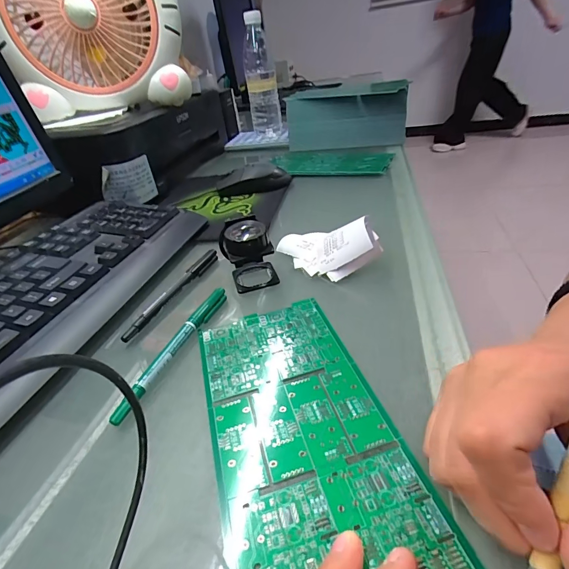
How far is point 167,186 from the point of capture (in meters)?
0.61

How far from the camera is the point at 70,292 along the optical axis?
31.5cm

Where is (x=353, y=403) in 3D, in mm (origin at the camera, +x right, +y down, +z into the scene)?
(42, 72, 216)

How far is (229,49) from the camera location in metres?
1.17

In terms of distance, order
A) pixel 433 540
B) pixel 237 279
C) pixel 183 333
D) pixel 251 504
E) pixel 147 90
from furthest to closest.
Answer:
pixel 147 90 > pixel 237 279 > pixel 183 333 > pixel 251 504 > pixel 433 540

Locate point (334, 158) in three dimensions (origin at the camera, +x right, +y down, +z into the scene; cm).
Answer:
(9.1, -23.1, 65.9)

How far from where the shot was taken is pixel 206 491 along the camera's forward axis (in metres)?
0.18

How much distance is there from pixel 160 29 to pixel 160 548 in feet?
2.12

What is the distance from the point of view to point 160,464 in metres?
0.20

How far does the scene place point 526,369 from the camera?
0.458 feet

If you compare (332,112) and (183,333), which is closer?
(183,333)

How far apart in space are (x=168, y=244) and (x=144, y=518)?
0.29 meters

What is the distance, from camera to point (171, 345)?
0.27 meters

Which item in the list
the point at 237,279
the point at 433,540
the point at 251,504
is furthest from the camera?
the point at 237,279

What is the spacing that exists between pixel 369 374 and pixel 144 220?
0.32 m

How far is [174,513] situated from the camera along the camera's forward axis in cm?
17.8

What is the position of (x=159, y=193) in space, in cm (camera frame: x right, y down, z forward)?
(-19.7, -14.3, 56.5)

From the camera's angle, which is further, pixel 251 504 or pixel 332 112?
pixel 332 112

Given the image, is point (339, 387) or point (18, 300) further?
point (18, 300)

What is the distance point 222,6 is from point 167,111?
68.5cm

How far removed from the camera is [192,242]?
432 mm

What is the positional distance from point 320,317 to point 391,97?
0.51 meters

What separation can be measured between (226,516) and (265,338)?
0.12 meters
